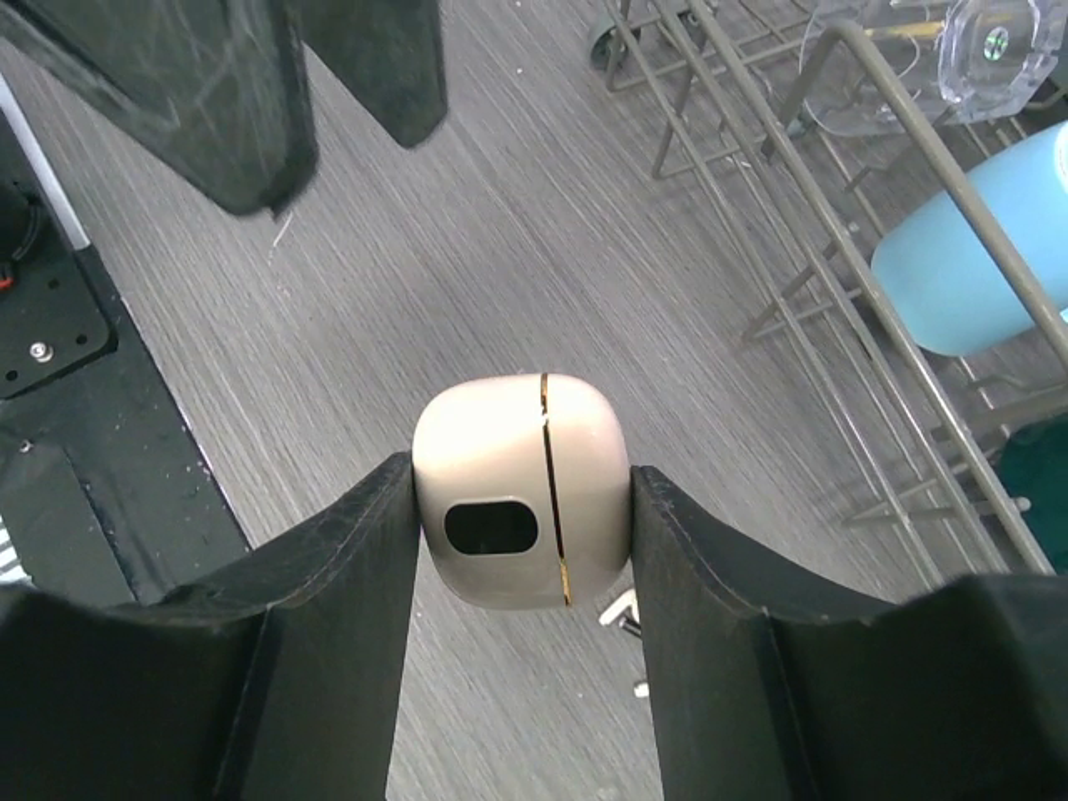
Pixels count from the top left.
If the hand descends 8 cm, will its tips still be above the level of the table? yes
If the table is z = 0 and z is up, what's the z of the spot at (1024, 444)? Its height is 5.4 cm.
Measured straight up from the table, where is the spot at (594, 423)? Its height is 23.8 cm.
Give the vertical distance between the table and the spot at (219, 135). Its height is 29.3 cm.
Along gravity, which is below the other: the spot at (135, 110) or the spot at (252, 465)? The spot at (252, 465) is lower.
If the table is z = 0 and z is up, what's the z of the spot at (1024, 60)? It's 12.2 cm up.
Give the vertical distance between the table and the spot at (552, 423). Its height is 23.9 cm.
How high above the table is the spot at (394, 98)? It's 22.5 cm up.
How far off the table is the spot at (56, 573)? It's 0.0 cm up.
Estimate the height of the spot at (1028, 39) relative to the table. Its height is 12.8 cm.
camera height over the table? The camera is at 35.9 cm.
